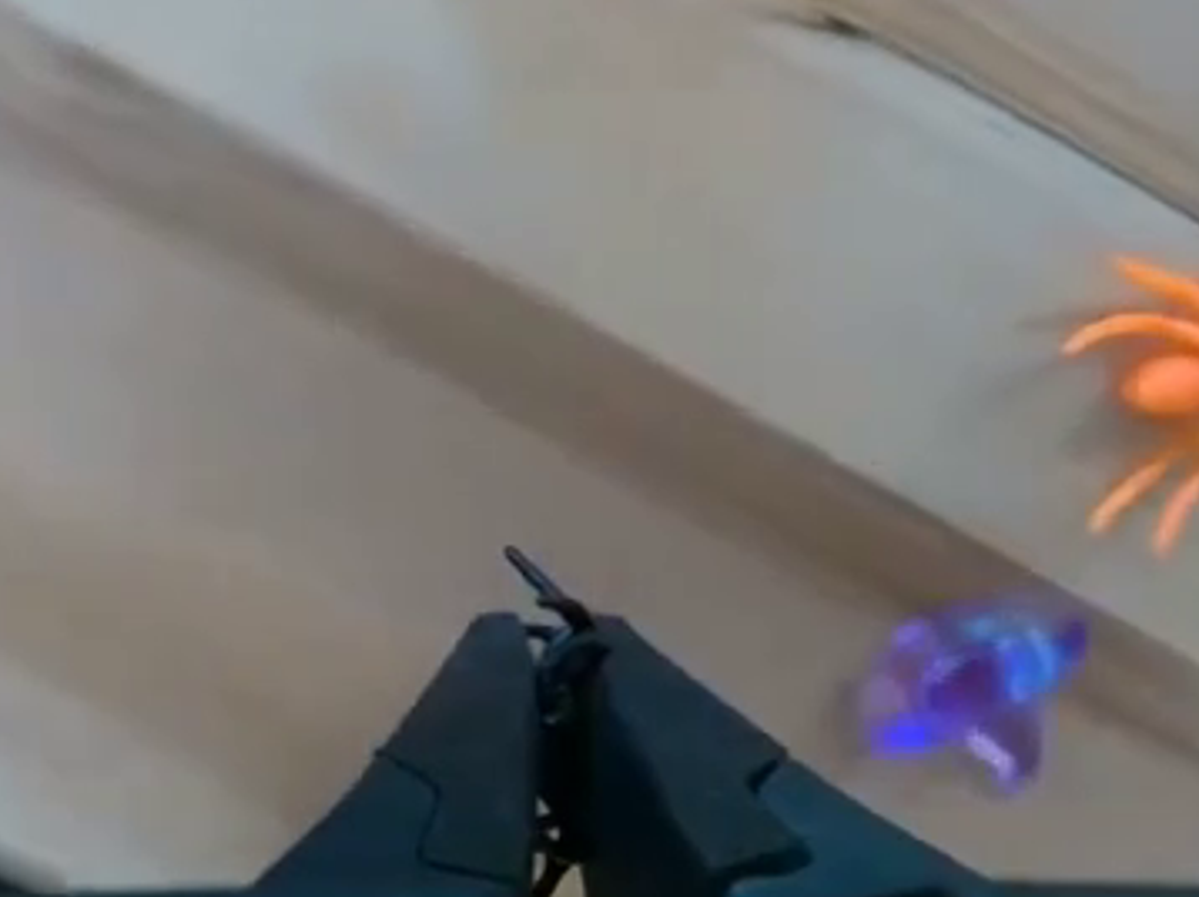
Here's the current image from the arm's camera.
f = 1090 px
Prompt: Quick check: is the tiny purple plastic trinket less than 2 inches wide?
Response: Yes

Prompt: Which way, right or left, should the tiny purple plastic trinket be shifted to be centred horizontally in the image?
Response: Left

